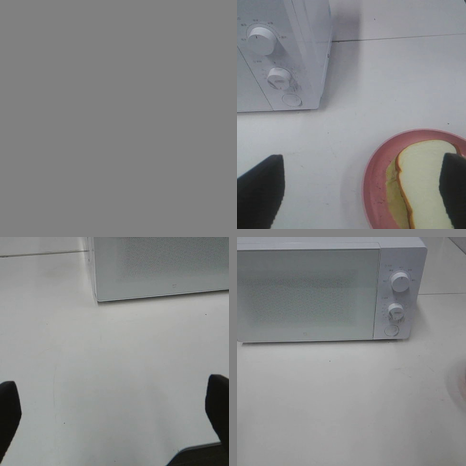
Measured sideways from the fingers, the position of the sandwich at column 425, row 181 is 9.2 cm to the right.
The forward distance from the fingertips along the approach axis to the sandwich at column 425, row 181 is 18.0 cm.
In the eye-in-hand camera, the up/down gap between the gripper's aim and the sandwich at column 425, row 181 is 14.5 cm down.
